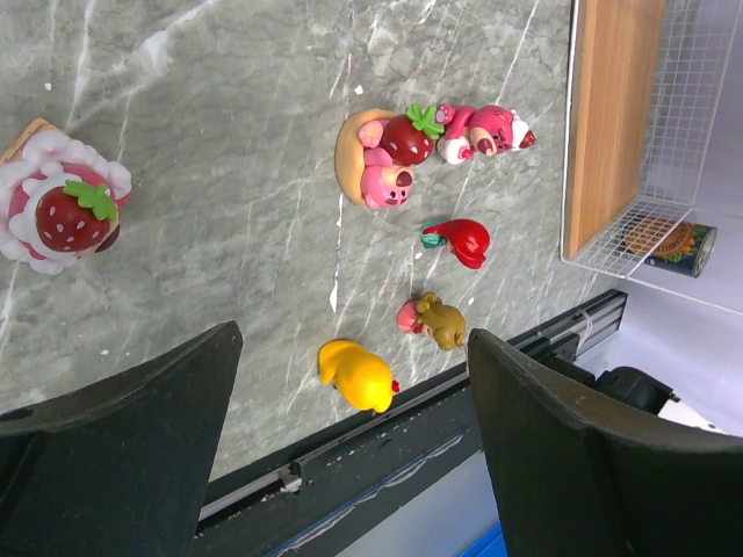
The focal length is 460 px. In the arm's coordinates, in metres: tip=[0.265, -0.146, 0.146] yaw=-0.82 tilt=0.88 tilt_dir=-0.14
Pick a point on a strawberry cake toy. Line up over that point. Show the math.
Strawberry cake toy: pixel (63, 194)
Going straight down, the gripper lands at: (186, 244)
Error right in the image ≈ -0.060 m
Error up in the image ≈ 0.044 m
Image right, in the arm's axes = (cos(yaw), sin(yaw)) = (cos(-0.82), sin(-0.82)) = (0.682, -0.731)
Image up, in the arm's axes = (-sin(yaw), cos(yaw)) = (0.731, 0.682)
Move = error right * image right + error up * image up = -0.060 * (0.682, -0.731) + 0.044 * (0.731, 0.682) = (-0.009, 0.074) m
Goal = tip + move = (0.265, -0.146) + (-0.009, 0.074) = (0.256, -0.072) m
Distance to move = sqrt((-0.009)^2 + 0.074^2) = 0.075 m
Already lined up (within 0.02 m)? 0.075 >= 0.02, so no
